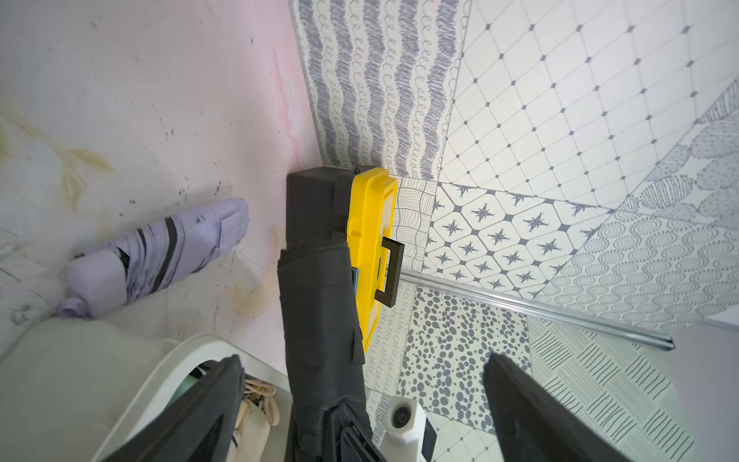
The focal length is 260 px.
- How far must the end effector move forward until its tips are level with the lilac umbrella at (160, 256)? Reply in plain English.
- The approach depth from the fingertips to the lilac umbrella at (160, 256) is about 13.1 cm.
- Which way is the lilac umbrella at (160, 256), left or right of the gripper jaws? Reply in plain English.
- In this image, the lilac umbrella at (160, 256) sits on the gripper's left.
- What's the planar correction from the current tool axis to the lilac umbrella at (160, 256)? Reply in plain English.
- The sideways and vertical offset from the gripper's axis to the lilac umbrella at (160, 256) is 18.1 cm left and 4.0 cm down.
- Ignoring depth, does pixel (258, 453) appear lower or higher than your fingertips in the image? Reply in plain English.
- Pixel (258, 453) is lower in the image.
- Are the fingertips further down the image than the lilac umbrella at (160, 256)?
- Yes.
